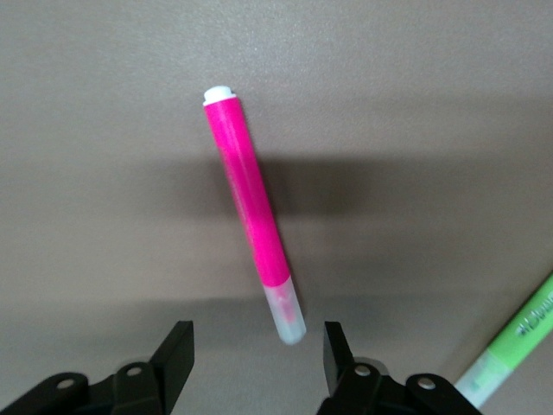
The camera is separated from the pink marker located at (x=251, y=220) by 161 mm.
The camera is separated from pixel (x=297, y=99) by 153 mm.
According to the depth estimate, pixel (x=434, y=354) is 196 mm from the camera.
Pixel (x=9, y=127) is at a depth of 155 mm.
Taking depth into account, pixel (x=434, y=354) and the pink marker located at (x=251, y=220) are 136 mm apart.
